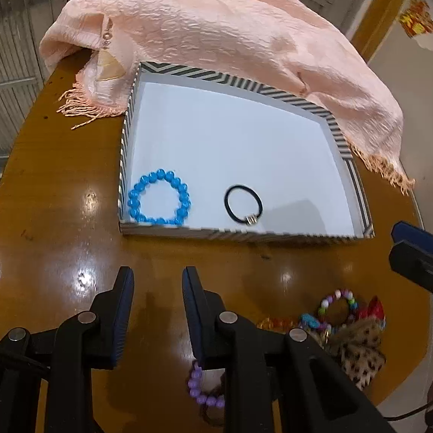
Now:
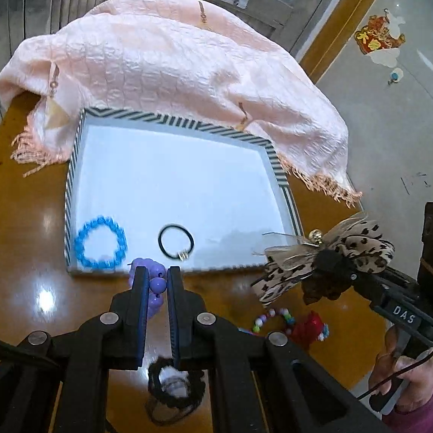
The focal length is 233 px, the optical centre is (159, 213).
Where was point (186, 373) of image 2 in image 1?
hidden
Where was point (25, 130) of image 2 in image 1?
[73, 87]
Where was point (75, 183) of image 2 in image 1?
[132, 134]
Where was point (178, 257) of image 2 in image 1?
[246, 221]
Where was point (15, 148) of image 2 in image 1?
[62, 103]
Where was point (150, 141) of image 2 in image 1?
[211, 100]
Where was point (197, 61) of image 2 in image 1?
[255, 25]
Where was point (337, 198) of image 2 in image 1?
[392, 183]
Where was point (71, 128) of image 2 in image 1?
[126, 81]
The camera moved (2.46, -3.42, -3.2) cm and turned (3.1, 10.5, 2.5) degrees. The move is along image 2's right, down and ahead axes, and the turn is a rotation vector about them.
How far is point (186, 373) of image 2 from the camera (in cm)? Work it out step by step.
In image 1: hidden, so can't triangulate
Depth by eye ≈ 21.7 cm
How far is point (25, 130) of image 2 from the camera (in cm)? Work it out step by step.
In image 1: (73, 87)
Lens distortion: too large to triangulate
Depth by eye ≈ 29.9 cm
